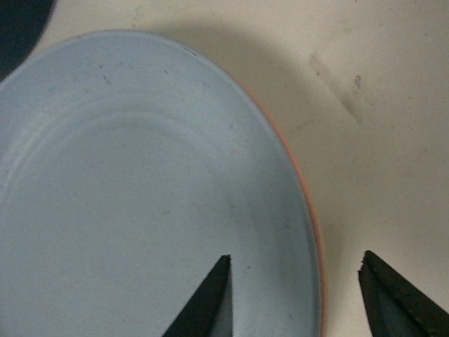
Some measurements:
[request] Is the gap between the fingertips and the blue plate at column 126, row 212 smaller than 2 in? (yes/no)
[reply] no
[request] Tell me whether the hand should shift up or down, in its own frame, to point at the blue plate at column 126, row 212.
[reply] down
